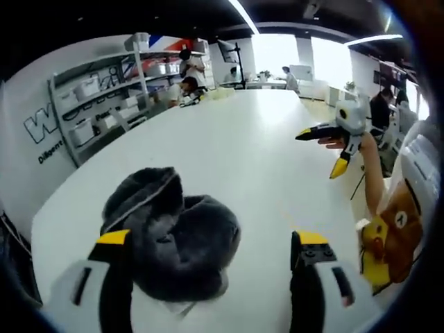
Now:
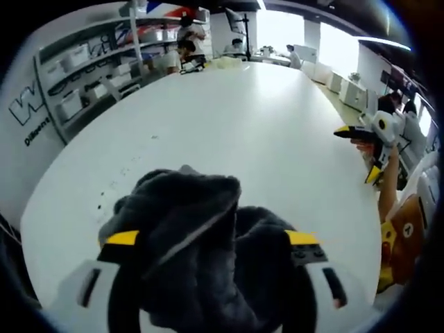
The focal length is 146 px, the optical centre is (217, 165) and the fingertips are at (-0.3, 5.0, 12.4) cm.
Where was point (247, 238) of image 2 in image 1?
[188, 210]
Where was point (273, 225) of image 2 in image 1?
[209, 203]
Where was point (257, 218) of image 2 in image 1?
[200, 200]
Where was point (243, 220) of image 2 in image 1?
[191, 202]
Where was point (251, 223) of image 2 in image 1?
[195, 203]
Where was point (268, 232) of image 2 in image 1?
[203, 207]
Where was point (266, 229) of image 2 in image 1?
[203, 205]
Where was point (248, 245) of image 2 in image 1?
[188, 214]
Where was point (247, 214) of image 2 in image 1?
[196, 198]
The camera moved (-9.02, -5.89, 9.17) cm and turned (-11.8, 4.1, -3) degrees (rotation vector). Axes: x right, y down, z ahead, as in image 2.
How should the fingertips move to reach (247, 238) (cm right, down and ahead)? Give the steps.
Match in image 1: (188, 210)
Lens distortion: too large to triangulate
Depth by eye ≈ 14.0 cm
Right of the camera ≈ 3.2 cm
Down from the camera ≈ 7.8 cm
From the fingertips = (right, down, depth) - fingertips = (3.2, 7.8, 14.0) - (-0.3, 5.0, 12.4) = (3.5, 2.8, 1.6) cm
Between the fingers? no
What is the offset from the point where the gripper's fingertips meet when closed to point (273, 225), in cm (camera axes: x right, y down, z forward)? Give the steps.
Match in image 1: (209, 203)
Lens distortion: too large to triangulate
Depth by eye ≈ 14.6 cm
Right of the camera ≈ 6.3 cm
Down from the camera ≈ 6.8 cm
From the fingertips = (right, down, depth) - fingertips = (6.3, 6.8, 14.6) - (-0.3, 5.0, 12.4) = (6.6, 1.8, 2.2) cm
Between the fingers? no
